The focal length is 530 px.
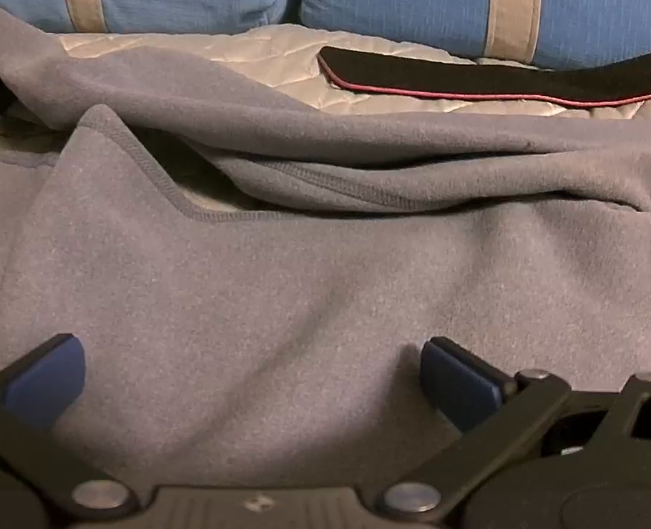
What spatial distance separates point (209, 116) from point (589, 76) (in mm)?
321

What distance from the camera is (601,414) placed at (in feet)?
0.270

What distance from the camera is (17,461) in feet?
0.195

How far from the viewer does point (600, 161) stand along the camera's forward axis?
7.94 inches

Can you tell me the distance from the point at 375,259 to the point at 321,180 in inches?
1.39

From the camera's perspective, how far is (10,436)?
64 mm

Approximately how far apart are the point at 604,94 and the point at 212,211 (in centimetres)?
31.8

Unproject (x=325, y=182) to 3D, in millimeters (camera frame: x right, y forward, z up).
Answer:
(0, 177, 27)

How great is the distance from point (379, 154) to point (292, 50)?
24.5 cm

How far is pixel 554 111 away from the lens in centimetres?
33.9

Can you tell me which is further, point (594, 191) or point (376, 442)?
point (594, 191)

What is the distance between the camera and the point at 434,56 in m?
0.401

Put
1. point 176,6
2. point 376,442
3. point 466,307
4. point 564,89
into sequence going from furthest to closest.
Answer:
point 176,6, point 564,89, point 466,307, point 376,442

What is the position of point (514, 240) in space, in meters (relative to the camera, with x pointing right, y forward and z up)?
(0.068, 0.182, 0.007)

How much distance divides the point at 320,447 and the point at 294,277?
5.7 centimetres

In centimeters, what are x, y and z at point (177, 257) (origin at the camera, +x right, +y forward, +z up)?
(-4.4, 15.5, 0.2)

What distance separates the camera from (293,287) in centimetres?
15.3

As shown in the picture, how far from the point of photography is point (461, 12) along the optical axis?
392 millimetres

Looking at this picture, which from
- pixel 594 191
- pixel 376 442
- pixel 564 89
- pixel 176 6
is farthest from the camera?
pixel 176 6

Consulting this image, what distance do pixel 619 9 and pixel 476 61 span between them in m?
0.140

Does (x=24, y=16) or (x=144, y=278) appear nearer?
(x=144, y=278)

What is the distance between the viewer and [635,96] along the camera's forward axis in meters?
0.334
